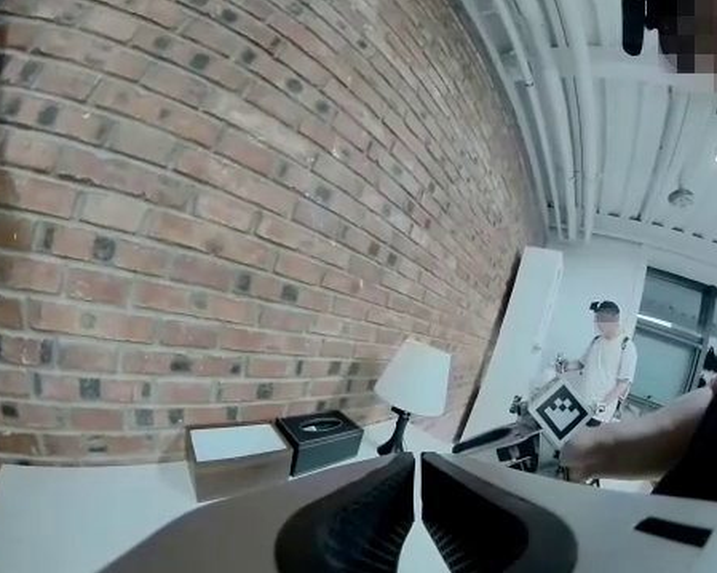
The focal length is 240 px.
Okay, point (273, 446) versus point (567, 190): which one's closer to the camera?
Point (273, 446)

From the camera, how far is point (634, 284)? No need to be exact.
1508 mm

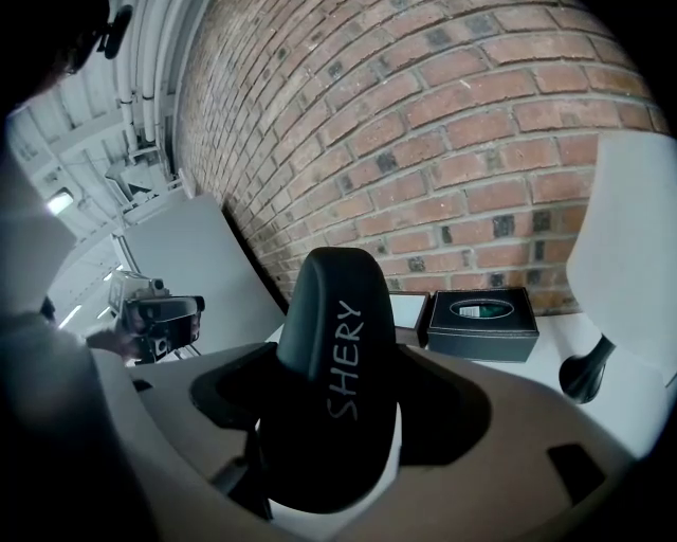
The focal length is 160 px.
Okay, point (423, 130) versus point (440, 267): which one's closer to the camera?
Point (423, 130)

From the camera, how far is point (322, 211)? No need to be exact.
443 mm

